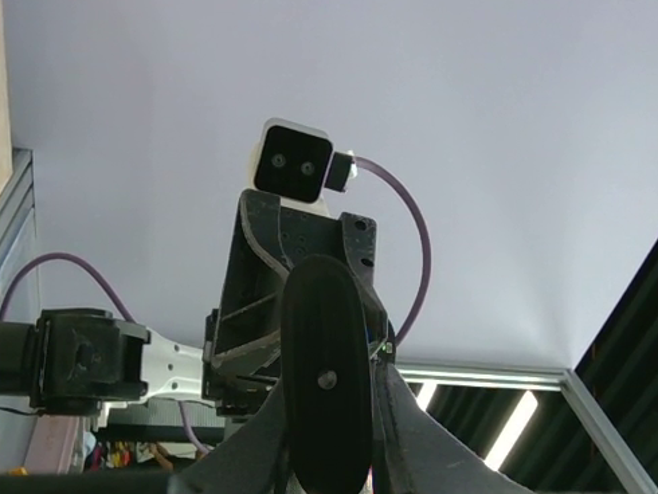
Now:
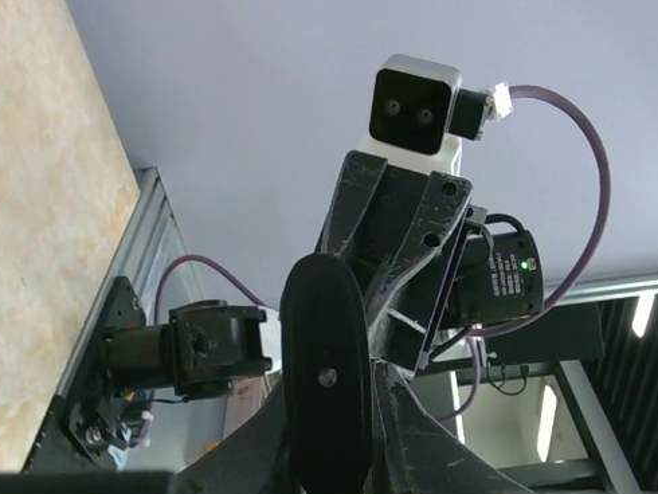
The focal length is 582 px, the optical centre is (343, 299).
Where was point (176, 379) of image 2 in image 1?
[38, 388]
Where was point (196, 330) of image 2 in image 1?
[81, 340]
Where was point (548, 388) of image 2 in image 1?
hidden
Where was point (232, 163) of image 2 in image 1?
[121, 170]
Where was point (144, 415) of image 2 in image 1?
out of view
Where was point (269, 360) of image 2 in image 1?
[145, 385]
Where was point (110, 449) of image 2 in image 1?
out of view
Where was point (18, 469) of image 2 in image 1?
out of view
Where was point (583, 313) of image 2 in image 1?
hidden
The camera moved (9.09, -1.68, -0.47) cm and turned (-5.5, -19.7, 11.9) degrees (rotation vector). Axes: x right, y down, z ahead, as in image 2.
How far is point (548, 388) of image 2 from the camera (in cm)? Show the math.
Same point in image 1: hidden, so can't triangulate
Estimated depth ≈ 443.3 cm
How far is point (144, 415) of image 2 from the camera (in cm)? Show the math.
Same point in image 1: out of view, so can't triangulate
Estimated depth ≈ 62.5 cm
